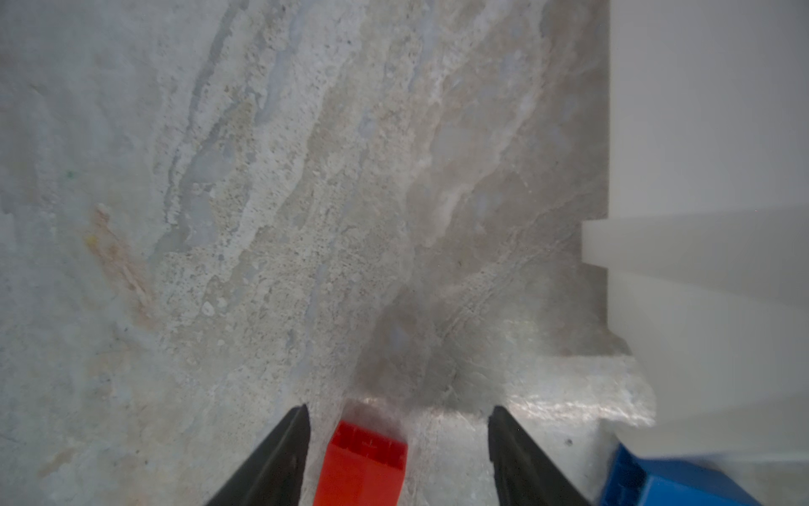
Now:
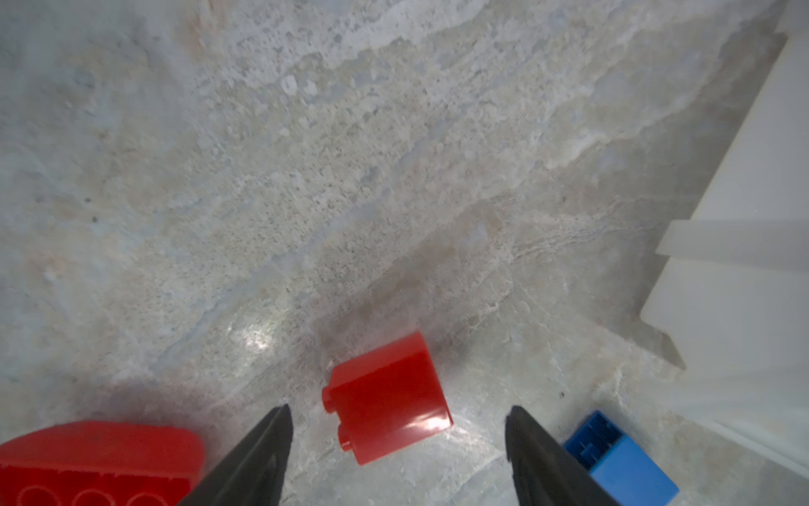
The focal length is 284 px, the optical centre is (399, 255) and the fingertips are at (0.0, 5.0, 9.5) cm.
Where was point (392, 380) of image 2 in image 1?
out of view
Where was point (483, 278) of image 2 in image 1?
[424, 370]
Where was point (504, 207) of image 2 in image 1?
[409, 301]
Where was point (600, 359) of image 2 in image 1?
[592, 388]
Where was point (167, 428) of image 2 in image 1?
out of view
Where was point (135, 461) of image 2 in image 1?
out of view
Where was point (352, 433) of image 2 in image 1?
out of view
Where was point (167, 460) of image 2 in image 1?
out of view
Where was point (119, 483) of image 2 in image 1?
out of view
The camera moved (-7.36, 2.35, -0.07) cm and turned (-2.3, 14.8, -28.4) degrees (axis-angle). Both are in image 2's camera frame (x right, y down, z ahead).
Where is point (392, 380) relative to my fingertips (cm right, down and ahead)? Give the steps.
In image 1: out of view, so can't triangulate
Estimated depth ~ 10.0 cm
Right of the camera ~ -0.2 cm
Down from the camera ~ 4.1 cm
Offset = (right, down, depth) - fingertips = (-0.2, 4.1, 10.0) - (0.0, 5.0, 9.5) = (-0.2, -0.9, 0.5) cm
Would the fingertips close on that exact spot? maybe
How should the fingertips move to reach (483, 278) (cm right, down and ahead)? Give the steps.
In image 1: (424, 370)
Lens distortion: small
Without the rotation = (424, 370) rotated by (2.3, -14.8, 28.4) degrees = (297, 341)
Parallax in x = 297 - 483 = -186 px
Pixels from centre = 297 - 399 = -102 px
Depth = (focal length * move right - pixels from centre * move ahead) / parallax = (284 * (-7.36) - (-102) * (-0.07)) / (-186) = (-2090.24 - 7.14) / (-186) = -2097.38 / (-186) = 11.3 cm
Right of the camera = (x - centre x) * depth / focal length = (483 - 399) * 11.3 / 284 = 3.3 cm
Down from the camera = (y - centre y) * depth / focal length = (278 - 255) * 11.3 / 284 = 0.9 cm
Offset = (right, down, depth) - fingertips = (3.3, 0.9, 11.3) - (0.0, 5.0, 9.5) = (3.3, -4.1, 1.8) cm
Would the fingertips close on that exact spot? no
